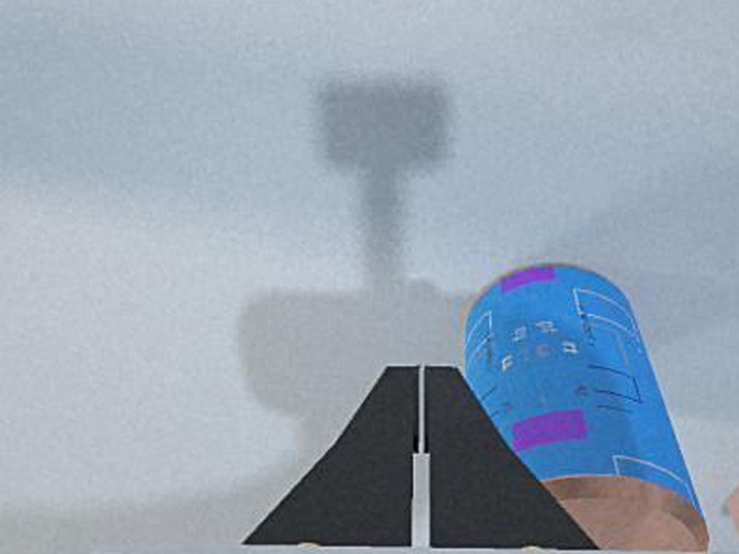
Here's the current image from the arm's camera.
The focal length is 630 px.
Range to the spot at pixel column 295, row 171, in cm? 24.8 cm.
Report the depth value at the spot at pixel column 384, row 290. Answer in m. 0.278 m.
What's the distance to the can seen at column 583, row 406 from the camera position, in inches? 7.6 in.
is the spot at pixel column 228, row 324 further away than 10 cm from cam Yes.
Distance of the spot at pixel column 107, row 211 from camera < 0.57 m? Yes.
